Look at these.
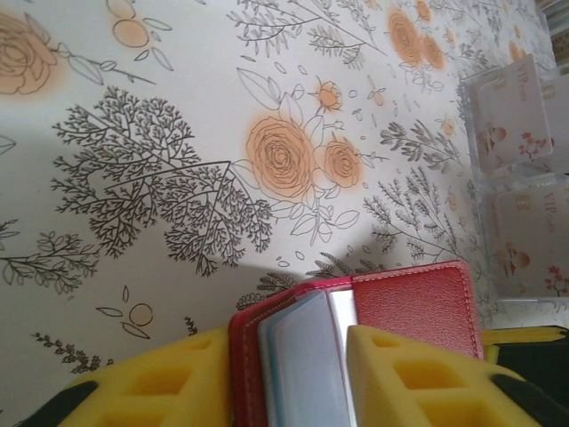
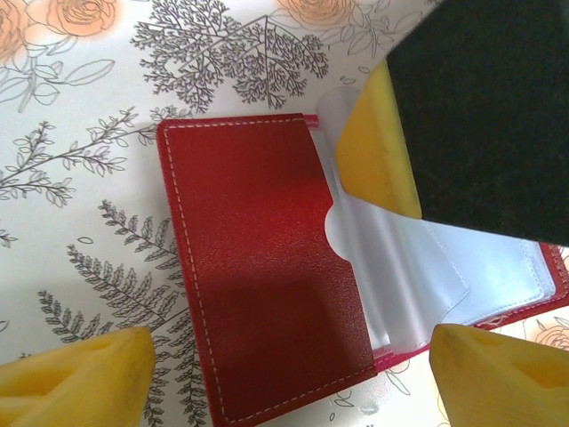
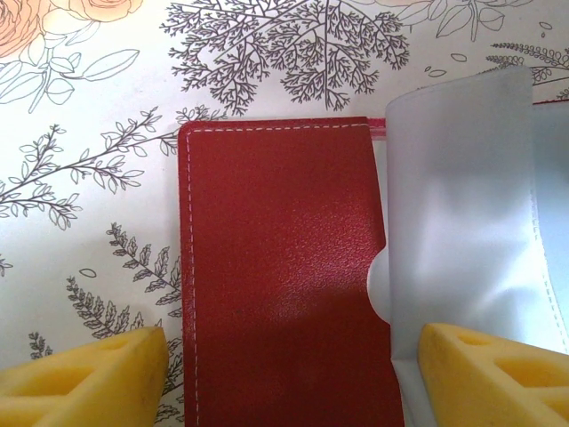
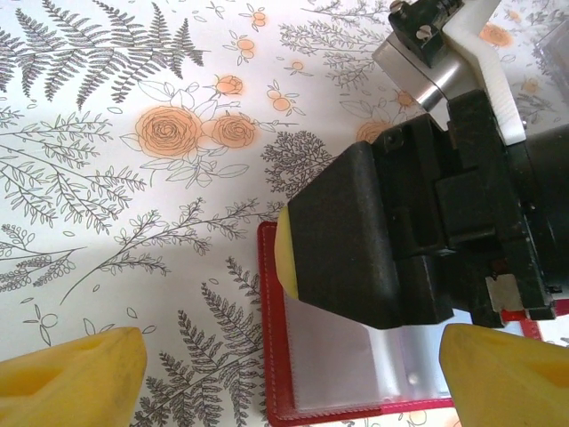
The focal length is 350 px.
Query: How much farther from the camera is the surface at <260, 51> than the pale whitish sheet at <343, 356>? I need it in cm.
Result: Approximately 8.1 cm.
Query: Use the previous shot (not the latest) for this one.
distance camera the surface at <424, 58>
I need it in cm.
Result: Approximately 11.9 cm.
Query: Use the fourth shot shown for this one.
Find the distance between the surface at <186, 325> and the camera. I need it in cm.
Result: Approximately 17.5 cm.
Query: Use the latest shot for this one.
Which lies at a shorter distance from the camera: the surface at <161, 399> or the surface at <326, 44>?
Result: The surface at <161, 399>.
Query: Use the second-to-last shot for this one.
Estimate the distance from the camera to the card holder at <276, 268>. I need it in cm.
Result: Approximately 9.8 cm.
